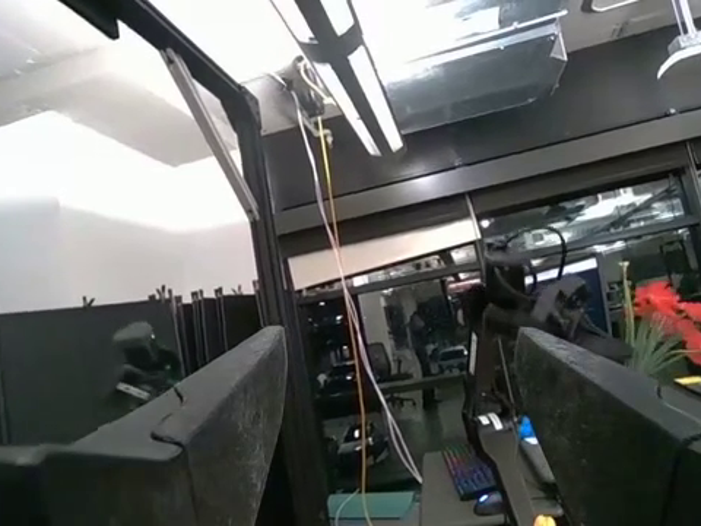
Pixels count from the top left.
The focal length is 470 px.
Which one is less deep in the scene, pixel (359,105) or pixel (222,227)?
Pixel (359,105).
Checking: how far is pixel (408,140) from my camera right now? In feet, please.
12 ft.
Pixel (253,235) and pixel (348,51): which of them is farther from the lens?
Pixel (348,51).
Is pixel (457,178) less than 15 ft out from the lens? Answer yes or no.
Yes.
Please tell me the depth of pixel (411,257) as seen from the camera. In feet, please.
12 ft.
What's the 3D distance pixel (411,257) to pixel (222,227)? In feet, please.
5 ft.
